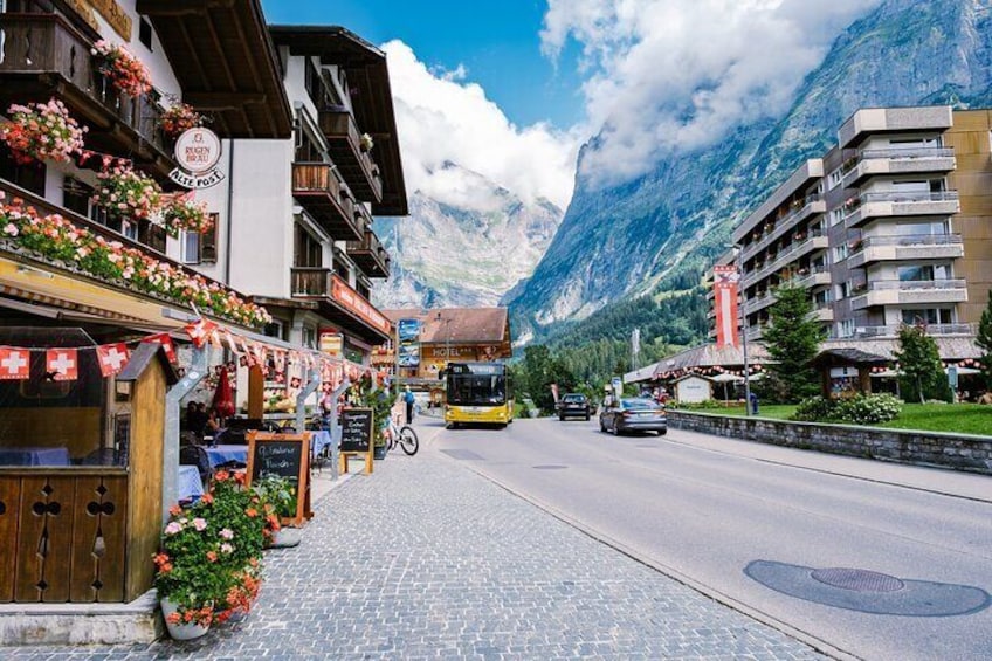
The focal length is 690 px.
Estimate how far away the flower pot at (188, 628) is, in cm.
481.6
